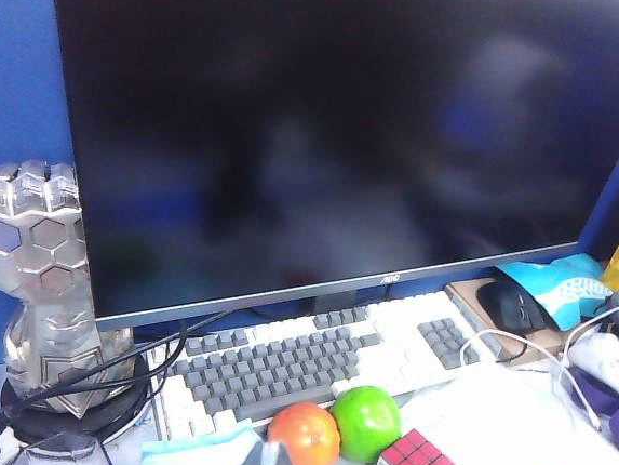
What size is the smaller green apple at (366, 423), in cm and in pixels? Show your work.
Actual size ≈ 6.6 cm
Endpoints: (339, 430), (399, 416)
Apparent size = √((399 − 339)² + (430 − 416)²) = 62 px
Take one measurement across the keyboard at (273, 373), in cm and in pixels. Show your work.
Actual size ≈ 41.1 cm
Endpoints: (158, 394), (467, 339)
Apparent size = √((467 − 158)² + (394 − 339)²) = 314 px
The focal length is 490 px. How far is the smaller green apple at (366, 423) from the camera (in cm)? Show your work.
Depth = focal length × actual size / apparent size = 490 × 6.6 / 62 = 52.2 cm
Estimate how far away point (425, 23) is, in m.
0.39
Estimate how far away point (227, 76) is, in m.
0.35
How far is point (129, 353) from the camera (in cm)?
50.2
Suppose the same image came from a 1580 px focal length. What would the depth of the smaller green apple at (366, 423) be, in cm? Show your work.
Depth = focal length × actual size / apparent size = 1580 × 6.6 / 62 = 168.2 cm
